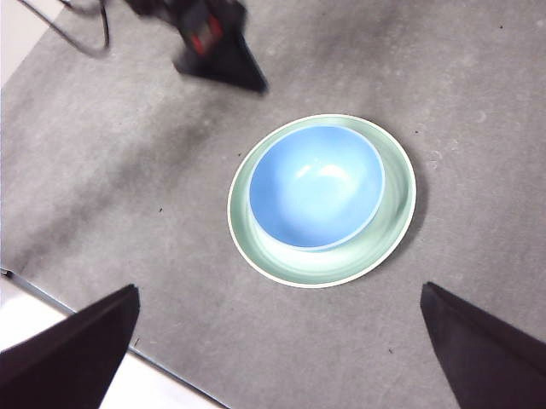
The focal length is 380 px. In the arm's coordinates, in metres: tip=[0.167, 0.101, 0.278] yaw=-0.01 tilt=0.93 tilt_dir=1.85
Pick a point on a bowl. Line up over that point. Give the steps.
Bowl: pixel (316, 187)
Where the gripper would land: (384, 374)
Error right in the picture ~ -0.050 m
Error up in the picture ~ 0.194 m
Picture right, in the arm's axes = (cos(yaw), sin(yaw)) = (cos(-0.01), sin(-0.01)) = (1.000, -0.010)
Picture up, in the arm's axes = (-sin(yaw), cos(yaw)) = (0.010, 1.000)
Move = error right * picture right + error up * picture up = -0.050 * (1.000, -0.010) + 0.194 * (0.010, 1.000) = (-0.048, 0.195) m
Target = tip + move = (0.167, 0.101) + (-0.048, 0.195) = (0.119, 0.296) m
Distance to move = sqrt((-0.048)**2 + 0.195**2) = 0.201 m
Lined up before the move (within 0.02 m)? 0.201 >= 0.02, so no
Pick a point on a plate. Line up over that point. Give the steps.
Plate: pixel (397, 196)
Where the gripper would land: (384, 374)
Error right in the picture ~ 0.034 m
Error up in the picture ~ 0.166 m
Picture right, in the arm's axes = (cos(yaw), sin(yaw)) = (cos(-0.01), sin(-0.01)) = (1.000, -0.010)
Picture up, in the arm's axes = (-sin(yaw), cos(yaw)) = (0.010, 1.000)
Move = error right * picture right + error up * picture up = 0.034 * (1.000, -0.010) + 0.166 * (0.010, 1.000) = (0.036, 0.166) m
Target = tip + move = (0.167, 0.101) + (0.036, 0.166) = (0.203, 0.267) m
Distance to move = sqrt(0.036**2 + 0.166**2) = 0.170 m
Lined up before the move (within 0.02 m)? 0.170 >= 0.02, so no
